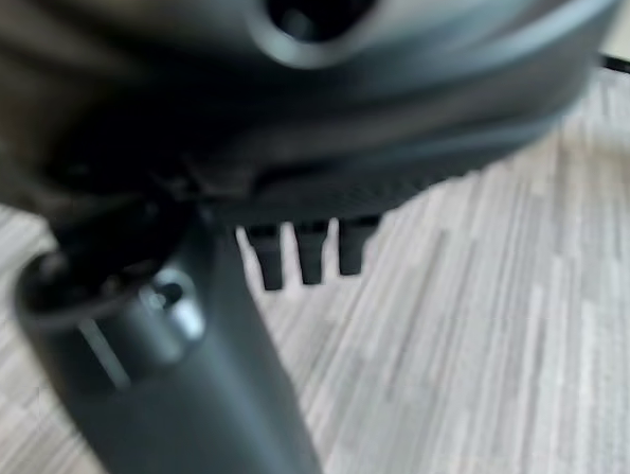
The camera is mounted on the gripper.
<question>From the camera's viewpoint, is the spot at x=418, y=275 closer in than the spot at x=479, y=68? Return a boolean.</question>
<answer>false</answer>
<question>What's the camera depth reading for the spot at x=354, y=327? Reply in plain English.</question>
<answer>I'd say 56.9 cm.</answer>
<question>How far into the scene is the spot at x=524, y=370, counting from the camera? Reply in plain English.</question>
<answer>It's roughly 54.0 cm from the lens.</answer>
